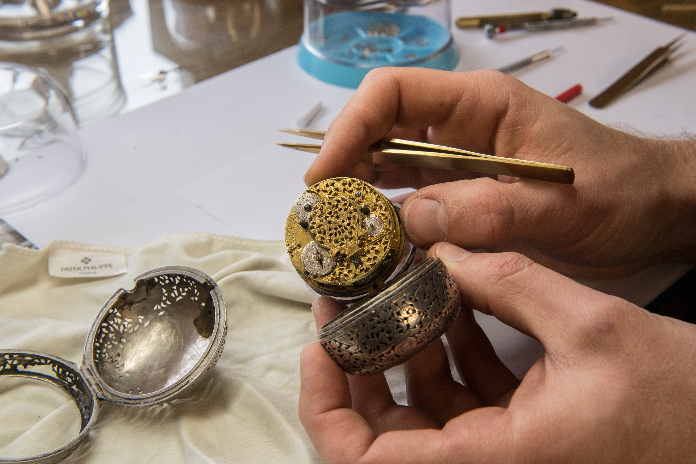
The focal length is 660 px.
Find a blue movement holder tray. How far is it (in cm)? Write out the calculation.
Position in the image: (374, 46)
Opposite edges: (298, 50), (453, 42)
Size in pixels = sqrt((453 - 298)^2 + (50 - 42)^2) = 155 px
Actual size: about 9.7 cm
Distance = focal length * actual size / size in pixels = 660 * 9.7 / 155 = 41.3 cm
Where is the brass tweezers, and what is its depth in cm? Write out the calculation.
Position in the image: (444, 158)
Opposite edges: (281, 131), (573, 174)
Size in pixels = sqrt((573 - 281)^2 + (174 - 131)^2) = 295 px
Actual size: about 11.3 cm
Distance = focal length * actual size / size in pixels = 660 * 11.3 / 295 = 25.3 cm
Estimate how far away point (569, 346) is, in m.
0.196
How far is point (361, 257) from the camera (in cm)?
22.7
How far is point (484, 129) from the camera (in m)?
0.269
